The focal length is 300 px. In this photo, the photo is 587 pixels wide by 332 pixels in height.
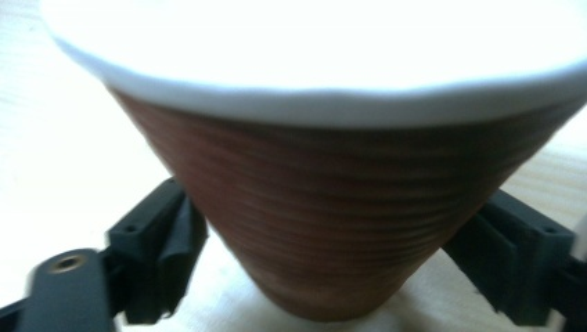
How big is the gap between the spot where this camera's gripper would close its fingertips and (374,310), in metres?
0.052

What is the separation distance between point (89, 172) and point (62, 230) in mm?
40

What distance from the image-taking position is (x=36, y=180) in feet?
0.572

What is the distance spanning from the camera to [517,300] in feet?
0.214

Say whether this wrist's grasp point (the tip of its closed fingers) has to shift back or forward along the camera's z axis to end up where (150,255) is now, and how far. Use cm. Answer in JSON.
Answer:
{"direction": "back", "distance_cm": 4.9}

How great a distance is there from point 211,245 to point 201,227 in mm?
63

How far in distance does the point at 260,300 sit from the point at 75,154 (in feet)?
0.506

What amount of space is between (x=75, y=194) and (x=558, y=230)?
0.664ft

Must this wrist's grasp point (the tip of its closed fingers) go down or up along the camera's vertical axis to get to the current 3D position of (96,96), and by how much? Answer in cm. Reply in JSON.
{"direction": "up", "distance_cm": 6.1}

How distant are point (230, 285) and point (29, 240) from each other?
106mm

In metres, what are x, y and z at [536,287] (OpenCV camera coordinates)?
(0.051, 0.025, 0.063)

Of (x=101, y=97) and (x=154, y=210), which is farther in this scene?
(x=101, y=97)

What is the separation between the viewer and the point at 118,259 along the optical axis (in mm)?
63

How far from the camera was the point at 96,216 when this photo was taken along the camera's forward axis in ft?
0.502

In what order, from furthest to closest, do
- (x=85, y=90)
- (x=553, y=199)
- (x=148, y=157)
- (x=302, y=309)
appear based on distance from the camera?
1. (x=85, y=90)
2. (x=148, y=157)
3. (x=553, y=199)
4. (x=302, y=309)

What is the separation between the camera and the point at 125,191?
0.163 metres

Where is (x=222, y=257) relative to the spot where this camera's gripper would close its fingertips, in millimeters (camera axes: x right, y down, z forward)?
(-40, 34, 20)

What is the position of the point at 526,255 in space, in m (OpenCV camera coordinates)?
(0.050, 0.019, 0.063)

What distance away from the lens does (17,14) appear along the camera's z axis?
1.225 ft

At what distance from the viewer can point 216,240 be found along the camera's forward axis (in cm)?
13.9

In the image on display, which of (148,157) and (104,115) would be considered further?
(104,115)

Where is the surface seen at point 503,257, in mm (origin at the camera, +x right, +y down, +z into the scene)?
(47, 21, 67)

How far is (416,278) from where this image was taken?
4.74 inches

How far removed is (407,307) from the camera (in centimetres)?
11.3

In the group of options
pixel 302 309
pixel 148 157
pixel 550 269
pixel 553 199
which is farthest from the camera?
pixel 148 157

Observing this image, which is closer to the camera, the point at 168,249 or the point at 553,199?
the point at 168,249
